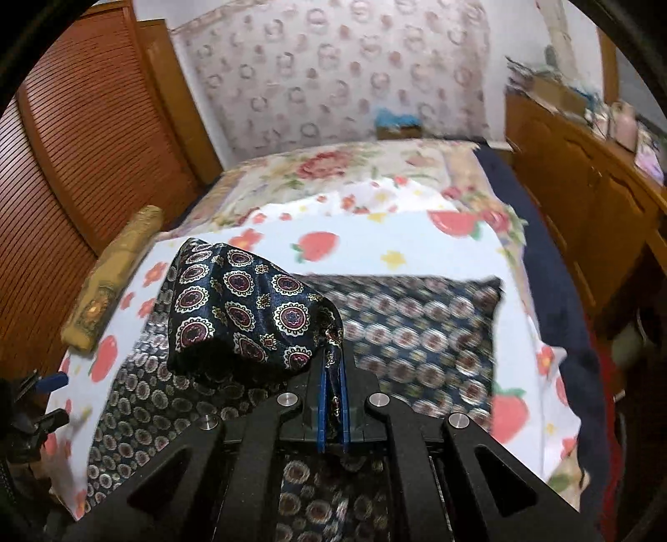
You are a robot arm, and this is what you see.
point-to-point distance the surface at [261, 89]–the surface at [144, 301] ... 1.903 metres
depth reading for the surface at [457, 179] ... 0.756 metres
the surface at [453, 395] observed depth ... 0.110 metres
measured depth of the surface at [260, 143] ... 1.812 metres
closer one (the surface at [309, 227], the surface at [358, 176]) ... The surface at [309, 227]
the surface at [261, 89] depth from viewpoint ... 1.453 metres
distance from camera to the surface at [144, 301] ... 0.256 metres
